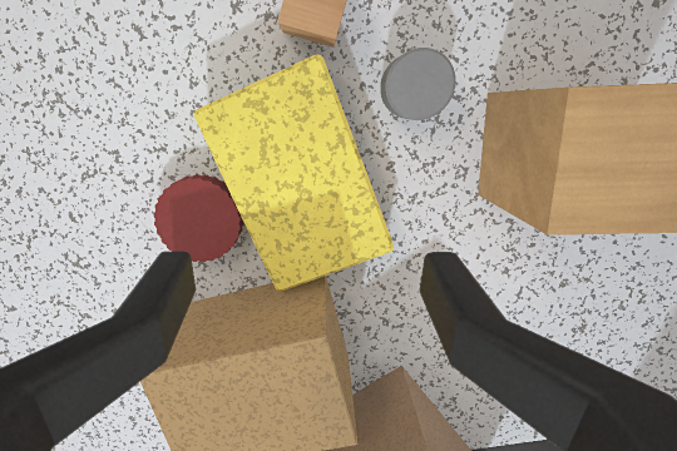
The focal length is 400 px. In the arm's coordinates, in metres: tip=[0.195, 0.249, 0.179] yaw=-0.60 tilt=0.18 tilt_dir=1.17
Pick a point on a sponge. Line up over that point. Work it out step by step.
Sponge: pixel (296, 174)
Going straight down, the gripper lands at: (313, 198)
Gap right in the picture ≈ -0.008 m
Gap up in the picture ≈ 0.012 m
Picture right, in the arm's axes = (cos(yaw), sin(yaw)) = (cos(-0.60), sin(-0.60)) = (0.825, -0.565)
Picture up, in the arm's axes = (-sin(yaw), cos(yaw)) = (0.565, 0.825)
Move = gap right · picture right + gap up · picture up = -0.008 · (0.825, -0.565) + 0.012 · (0.565, 0.825) = (0.000, 0.014) m
Goal = tip + move = (0.195, 0.249) + (0.000, 0.014) = (0.195, 0.263) m
Length of the move = √(0.000² + 0.014²) = 0.014 m
Already lined up (within 0.02 m)? 0.014 < 0.02, so yes
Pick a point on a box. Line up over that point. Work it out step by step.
Box: pixel (257, 373)
Going straight down, the gripper lands at: (313, 198)
Gap right in the picture ≈ -0.024 m
Gap up in the picture ≈ -0.075 m
Picture right, in the arm's axes = (cos(yaw), sin(yaw)) = (cos(-0.60), sin(-0.60)) = (0.825, -0.565)
Picture up, in the arm's axes = (-sin(yaw), cos(yaw)) = (0.565, 0.825)
Move = gap right · picture right + gap up · picture up = -0.024 · (0.825, -0.565) + (-0.075) · (0.565, 0.825) = (-0.062, -0.048) m
Goal = tip + move = (0.195, 0.249) + (-0.062, -0.048) = (0.133, 0.201) m
Length of the move = √((-0.062)² + (-0.048)²) = 0.078 m
Already lined up (within 0.02 m)? 0.078 ≥ 0.02, so no
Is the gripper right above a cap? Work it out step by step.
Cap: pixel (198, 217)
Going straight down, the gripper lands at: (313, 198)
Gap right in the picture ≈ -0.066 m
Gap up in the picture ≈ -0.015 m
Picture right, in the arm's axes = (cos(yaw), sin(yaw)) = (cos(-0.60), sin(-0.60)) = (0.825, -0.565)
Picture up, in the arm's axes = (-sin(yaw), cos(yaw)) = (0.565, 0.825)
Move = gap right · picture right + gap up · picture up = -0.066 · (0.825, -0.565) + (-0.015) · (0.565, 0.825) = (-0.063, 0.025) m
Goal = tip + move = (0.195, 0.249) + (-0.063, 0.025) = (0.132, 0.274) m
Length of the move = √((-0.063)² + 0.025²) = 0.068 m
Lined up (within 0.02 m)? 0.068 ≥ 0.02, so no
